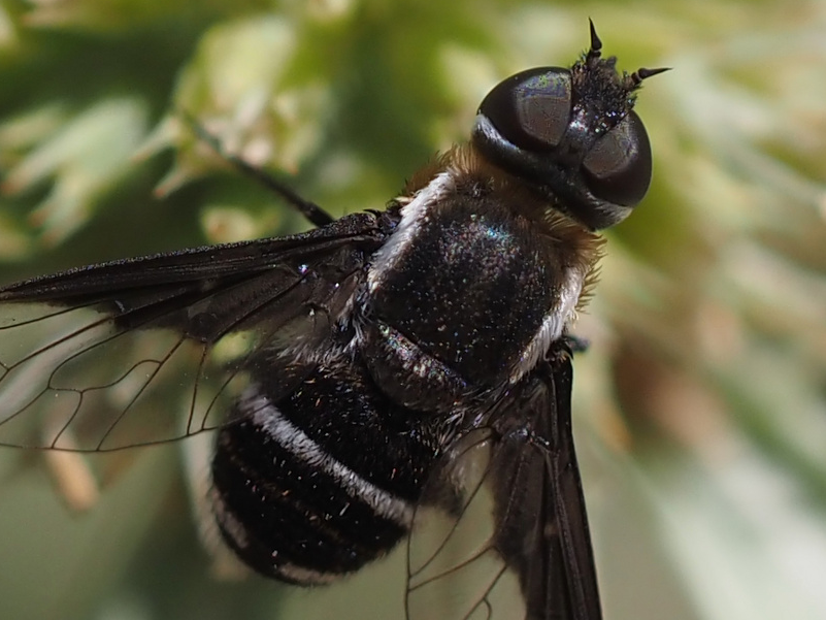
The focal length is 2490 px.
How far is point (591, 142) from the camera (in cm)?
4.7
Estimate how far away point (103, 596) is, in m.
0.054
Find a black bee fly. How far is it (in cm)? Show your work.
Pixel: (371, 417)
Endpoints: (75, 269), (596, 578)
Apparent size = √((596 − 75)² + (578 − 269)²) = 606 px
Actual size ≈ 1.1 cm
Depth = focal length × actual size ÷ apparent size = 2490 × 1.1 ÷ 606 = 4.5 cm
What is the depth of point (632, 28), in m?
0.054
